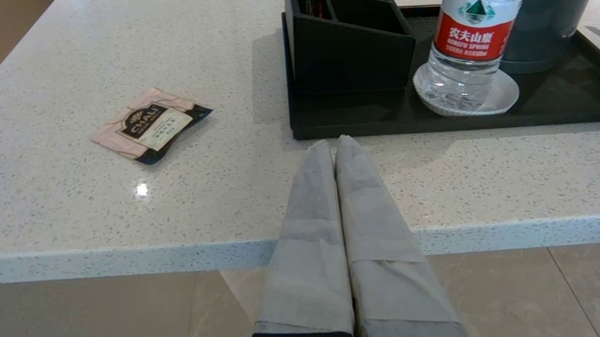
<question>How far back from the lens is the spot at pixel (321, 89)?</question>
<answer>0.426 m</answer>
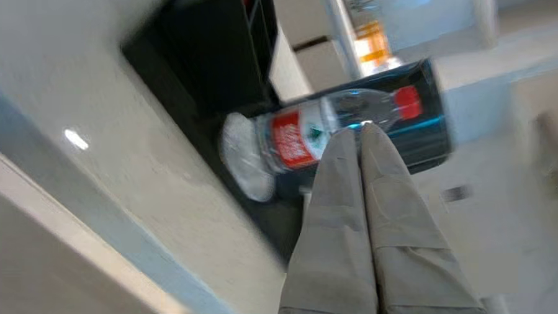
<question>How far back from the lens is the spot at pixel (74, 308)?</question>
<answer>1.238 m</answer>
